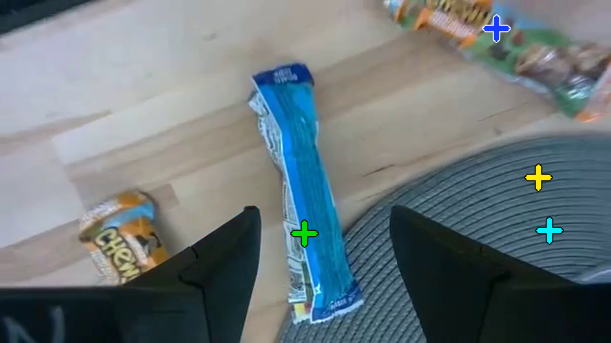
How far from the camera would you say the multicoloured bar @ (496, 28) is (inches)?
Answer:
Depth: 5.8 inches.
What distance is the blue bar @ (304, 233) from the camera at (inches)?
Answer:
It's roughly 5.8 inches from the lens.
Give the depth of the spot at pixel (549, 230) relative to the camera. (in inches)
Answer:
The spot at pixel (549, 230) sits about 7.2 inches away.
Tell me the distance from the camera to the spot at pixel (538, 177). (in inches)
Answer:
Approximately 7.1 inches.
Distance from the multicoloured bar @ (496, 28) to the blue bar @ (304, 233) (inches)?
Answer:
Somewhere around 5.3 inches.
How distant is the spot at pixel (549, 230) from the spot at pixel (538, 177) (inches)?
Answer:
They're about 1.3 inches apart.
